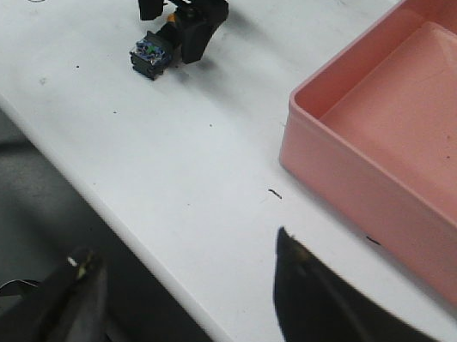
Input: Along the approach axis, how far is the pink bin at column 369, row 139 ahead of the jaws?
Output: approx. 330 mm
Input: side-to-side offset of the pink bin at column 369, row 139 from fingertips
Output: 194 mm to the right
